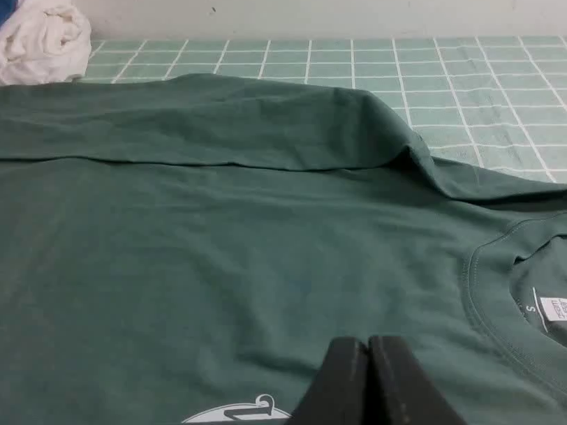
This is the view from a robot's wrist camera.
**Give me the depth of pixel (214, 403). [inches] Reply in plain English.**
11.8 in.

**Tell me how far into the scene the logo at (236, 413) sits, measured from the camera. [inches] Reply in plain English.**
11.5 in.

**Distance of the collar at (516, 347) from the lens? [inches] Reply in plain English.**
Somewhere near 12.3 in.

